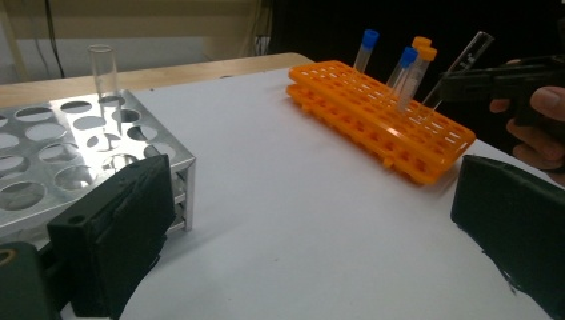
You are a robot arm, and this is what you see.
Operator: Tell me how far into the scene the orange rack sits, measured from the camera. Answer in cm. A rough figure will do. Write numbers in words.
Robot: Thirty-three centimetres
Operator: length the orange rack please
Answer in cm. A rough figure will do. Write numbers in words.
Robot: Twenty-four centimetres
